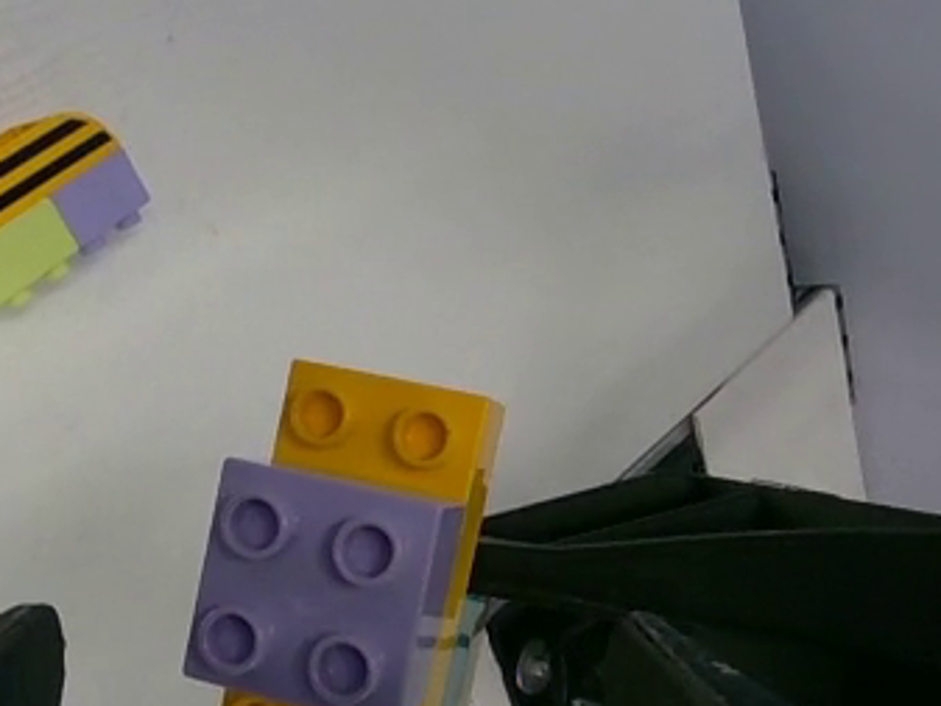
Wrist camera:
<question>Measure how far the purple brick at (325, 587) is from the gripper's fingertips. Give it in meters. Just the number.</question>
<answer>0.007</answer>
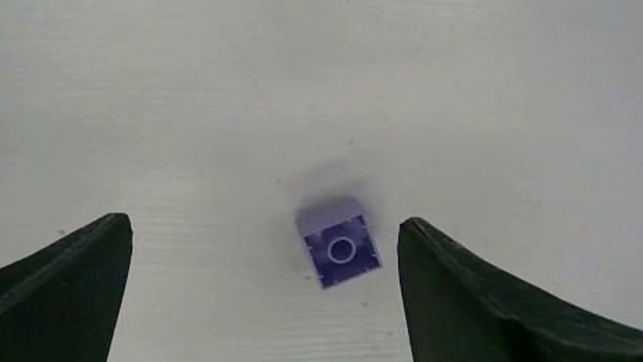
<question>Measure how far the purple brick is from the gripper's fingertips. Give it in meters. Just the number.</question>
<answer>0.115</answer>
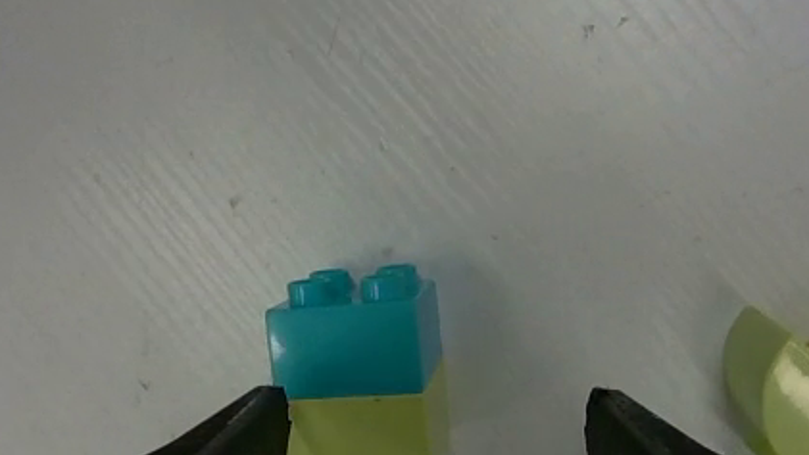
<question>Measure how far the teal-blue lego is from the gripper's fingertips. Give it in meters. Just the number.</question>
<answer>0.023</answer>
